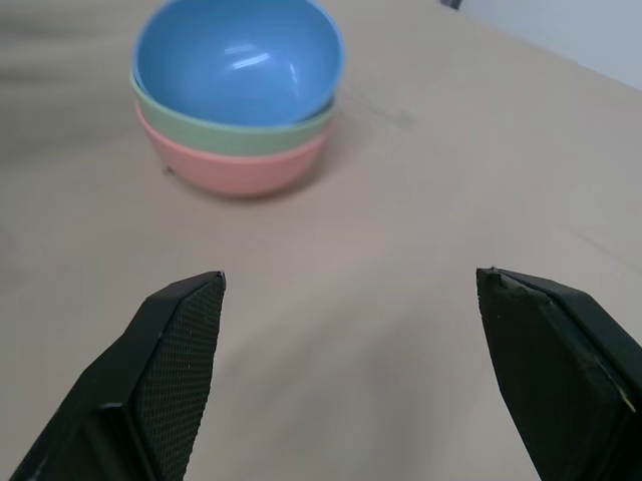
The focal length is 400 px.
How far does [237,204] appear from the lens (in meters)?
0.29

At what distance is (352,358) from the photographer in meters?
0.22

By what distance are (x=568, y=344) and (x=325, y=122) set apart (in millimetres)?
225

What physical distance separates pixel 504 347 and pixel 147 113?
23.2cm

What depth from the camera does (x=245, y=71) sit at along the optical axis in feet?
0.97

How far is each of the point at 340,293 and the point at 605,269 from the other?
20.7cm

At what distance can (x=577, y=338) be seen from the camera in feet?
0.21

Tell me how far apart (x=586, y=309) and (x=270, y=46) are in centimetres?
28.8

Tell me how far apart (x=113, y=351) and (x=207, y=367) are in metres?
0.03

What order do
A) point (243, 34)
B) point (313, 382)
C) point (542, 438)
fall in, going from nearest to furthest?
point (542, 438), point (313, 382), point (243, 34)

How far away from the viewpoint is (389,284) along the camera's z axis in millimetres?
260

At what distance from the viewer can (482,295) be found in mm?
98

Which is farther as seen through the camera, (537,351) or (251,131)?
(251,131)

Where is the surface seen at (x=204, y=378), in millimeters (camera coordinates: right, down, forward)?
(-24, 29, 84)

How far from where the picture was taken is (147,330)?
6.8cm

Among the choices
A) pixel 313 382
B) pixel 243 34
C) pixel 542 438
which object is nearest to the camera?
pixel 542 438

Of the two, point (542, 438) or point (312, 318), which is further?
point (312, 318)

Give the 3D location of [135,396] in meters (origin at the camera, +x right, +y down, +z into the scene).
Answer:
(-0.026, 0.023, 0.057)

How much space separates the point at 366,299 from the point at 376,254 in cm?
4.0

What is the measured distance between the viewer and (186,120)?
8.79 inches

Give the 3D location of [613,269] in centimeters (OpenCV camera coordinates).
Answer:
(22.5, 2.2, 29.6)

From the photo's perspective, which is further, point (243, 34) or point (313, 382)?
point (243, 34)

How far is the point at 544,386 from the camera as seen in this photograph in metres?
0.07
